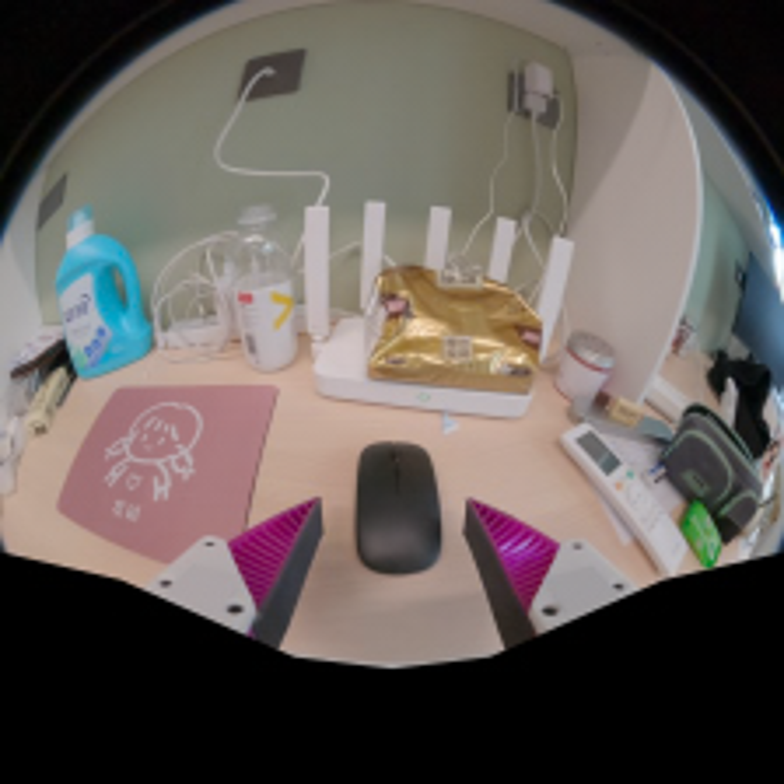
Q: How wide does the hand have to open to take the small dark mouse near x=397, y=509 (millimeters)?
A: 52 millimeters
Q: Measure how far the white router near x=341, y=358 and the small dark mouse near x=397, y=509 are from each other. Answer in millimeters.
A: 174 millimeters
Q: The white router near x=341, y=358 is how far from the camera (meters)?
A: 0.308 meters
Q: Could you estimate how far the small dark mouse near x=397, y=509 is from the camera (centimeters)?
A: 18.2 centimeters
